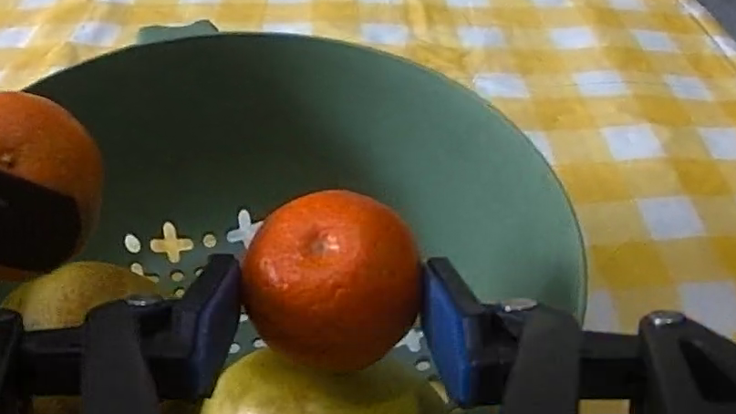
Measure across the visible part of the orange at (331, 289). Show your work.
Actual size ≈ 3.7 cm
Endpoints: (331, 191), (331, 370)
Apparent size = 370 − 191 = 179 px
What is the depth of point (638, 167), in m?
0.319
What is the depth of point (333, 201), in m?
0.141
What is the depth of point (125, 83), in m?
0.250
